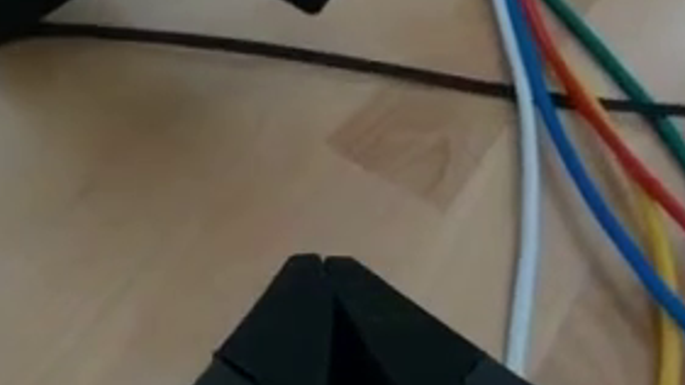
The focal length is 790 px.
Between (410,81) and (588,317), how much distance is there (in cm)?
9.9

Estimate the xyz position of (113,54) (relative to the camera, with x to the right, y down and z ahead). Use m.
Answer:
(-0.078, -0.047, 0.260)

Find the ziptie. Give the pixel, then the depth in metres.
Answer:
(401, 76), 0.276 metres

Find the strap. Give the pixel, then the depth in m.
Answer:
(203, 45), 0.270 m

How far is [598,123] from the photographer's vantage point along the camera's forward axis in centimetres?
26.9

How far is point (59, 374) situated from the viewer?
182mm

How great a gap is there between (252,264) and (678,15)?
0.218 meters

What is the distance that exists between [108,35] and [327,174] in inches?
3.72

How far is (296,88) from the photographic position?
263 millimetres

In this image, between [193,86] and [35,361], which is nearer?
[35,361]

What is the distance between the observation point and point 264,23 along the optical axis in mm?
284

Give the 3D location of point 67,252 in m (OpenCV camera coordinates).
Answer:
(-0.074, 0.016, 0.205)

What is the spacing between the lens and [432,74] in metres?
0.280

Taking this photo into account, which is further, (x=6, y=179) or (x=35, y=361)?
(x=6, y=179)

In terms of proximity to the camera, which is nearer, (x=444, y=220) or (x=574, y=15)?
(x=444, y=220)

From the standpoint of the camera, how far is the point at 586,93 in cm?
27.8

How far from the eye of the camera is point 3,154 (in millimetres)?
223

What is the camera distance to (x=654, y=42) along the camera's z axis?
1.031 ft
